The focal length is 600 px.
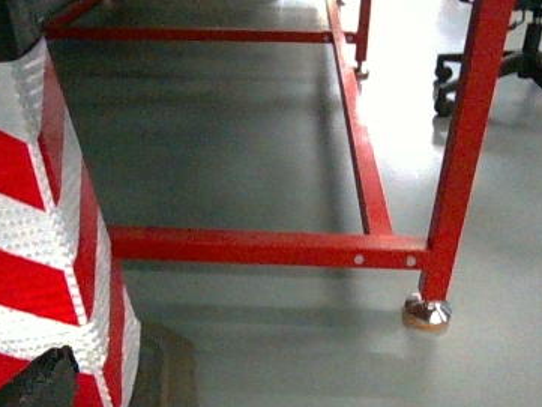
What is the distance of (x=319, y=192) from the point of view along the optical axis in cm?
141.2

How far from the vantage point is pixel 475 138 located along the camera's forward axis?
2.751 feet

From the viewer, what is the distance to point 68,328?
617 millimetres

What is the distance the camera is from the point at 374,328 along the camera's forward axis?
3.279ft

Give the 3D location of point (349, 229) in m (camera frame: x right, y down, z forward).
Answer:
(0.164, 0.055, 1.272)

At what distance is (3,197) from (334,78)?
1.770 metres

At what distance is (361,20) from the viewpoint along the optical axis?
2.163 meters

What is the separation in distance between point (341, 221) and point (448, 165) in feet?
1.469

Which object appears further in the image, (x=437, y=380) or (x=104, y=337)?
(x=437, y=380)

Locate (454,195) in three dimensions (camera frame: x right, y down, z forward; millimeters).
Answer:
(267, -11, 887)

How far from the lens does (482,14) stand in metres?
0.748

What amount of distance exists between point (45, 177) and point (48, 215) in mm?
37

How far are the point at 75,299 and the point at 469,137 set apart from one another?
557 millimetres

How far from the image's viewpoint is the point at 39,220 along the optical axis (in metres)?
0.569

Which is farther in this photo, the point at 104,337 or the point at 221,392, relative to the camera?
the point at 221,392

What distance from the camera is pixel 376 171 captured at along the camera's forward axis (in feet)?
3.911

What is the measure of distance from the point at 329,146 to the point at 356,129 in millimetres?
271

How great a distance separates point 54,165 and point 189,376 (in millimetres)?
409

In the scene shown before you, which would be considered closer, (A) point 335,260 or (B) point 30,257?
(B) point 30,257

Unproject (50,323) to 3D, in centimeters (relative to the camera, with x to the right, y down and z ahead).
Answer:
(-22.8, 12.4, 61.0)

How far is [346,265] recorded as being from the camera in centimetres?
95.0
